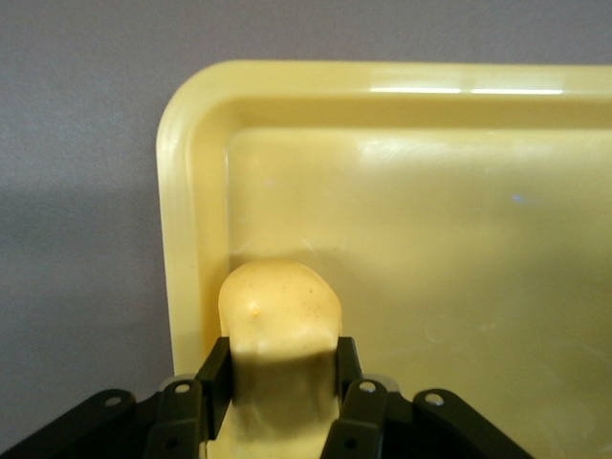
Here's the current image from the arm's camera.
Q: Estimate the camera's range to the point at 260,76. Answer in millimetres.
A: roughly 155 mm
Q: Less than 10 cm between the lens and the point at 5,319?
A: no
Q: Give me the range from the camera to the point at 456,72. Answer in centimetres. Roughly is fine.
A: roughly 16 cm
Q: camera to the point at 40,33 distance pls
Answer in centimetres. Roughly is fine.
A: roughly 17 cm
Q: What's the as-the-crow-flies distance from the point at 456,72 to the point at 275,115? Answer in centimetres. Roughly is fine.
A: roughly 8 cm
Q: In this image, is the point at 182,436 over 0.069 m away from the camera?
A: yes
